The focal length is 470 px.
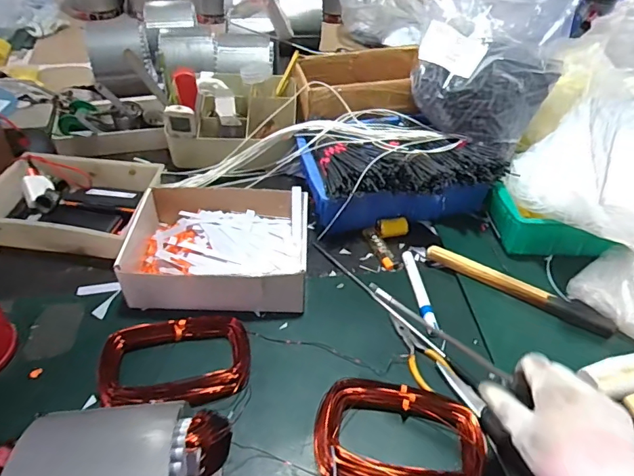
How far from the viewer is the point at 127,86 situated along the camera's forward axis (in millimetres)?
963

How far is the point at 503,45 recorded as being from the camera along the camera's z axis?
2.440 ft

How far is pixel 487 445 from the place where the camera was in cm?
51.6

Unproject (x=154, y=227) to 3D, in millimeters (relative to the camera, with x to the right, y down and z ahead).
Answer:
(-256, -17, 734)

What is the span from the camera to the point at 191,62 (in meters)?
0.94

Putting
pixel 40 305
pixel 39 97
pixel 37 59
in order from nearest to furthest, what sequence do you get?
pixel 40 305
pixel 39 97
pixel 37 59

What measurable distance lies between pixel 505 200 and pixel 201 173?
51.8cm

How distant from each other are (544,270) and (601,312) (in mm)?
97

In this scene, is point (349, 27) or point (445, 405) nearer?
point (445, 405)

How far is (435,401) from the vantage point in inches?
21.42

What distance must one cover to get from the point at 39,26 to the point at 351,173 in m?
1.14

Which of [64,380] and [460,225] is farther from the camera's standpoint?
[460,225]

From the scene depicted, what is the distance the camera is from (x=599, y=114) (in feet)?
1.86

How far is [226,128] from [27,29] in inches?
33.45

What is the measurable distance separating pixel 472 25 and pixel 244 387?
63.7cm

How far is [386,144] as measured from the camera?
0.76m

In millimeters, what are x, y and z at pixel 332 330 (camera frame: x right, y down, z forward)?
(21, 127, 645)

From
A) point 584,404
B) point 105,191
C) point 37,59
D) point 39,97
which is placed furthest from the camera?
point 37,59

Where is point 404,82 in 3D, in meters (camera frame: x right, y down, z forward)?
(0.166, -0.295, 0.888)

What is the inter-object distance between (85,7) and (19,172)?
0.83m

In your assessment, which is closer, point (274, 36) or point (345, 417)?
point (345, 417)

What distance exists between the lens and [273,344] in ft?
2.01

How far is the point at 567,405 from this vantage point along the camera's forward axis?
0.39 metres
